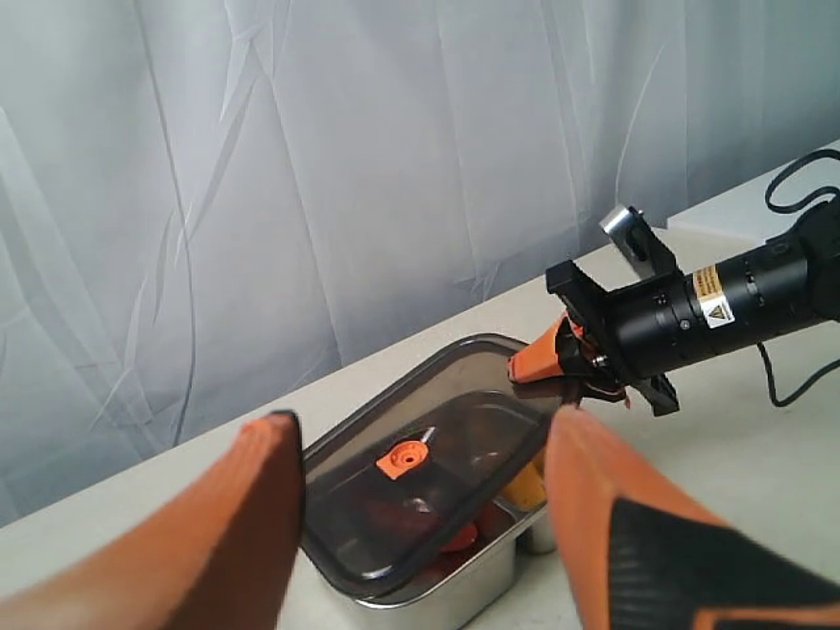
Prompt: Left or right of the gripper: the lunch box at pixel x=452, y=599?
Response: Right

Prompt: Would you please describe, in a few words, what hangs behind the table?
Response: A pale, creased curtain or sheet

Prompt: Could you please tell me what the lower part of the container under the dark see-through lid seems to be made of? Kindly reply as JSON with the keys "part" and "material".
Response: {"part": "lower part of the container", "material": "metal"}

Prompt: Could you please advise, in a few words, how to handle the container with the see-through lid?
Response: Keep it level and grip gently.

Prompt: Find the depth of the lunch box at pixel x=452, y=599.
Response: 411 millimeters

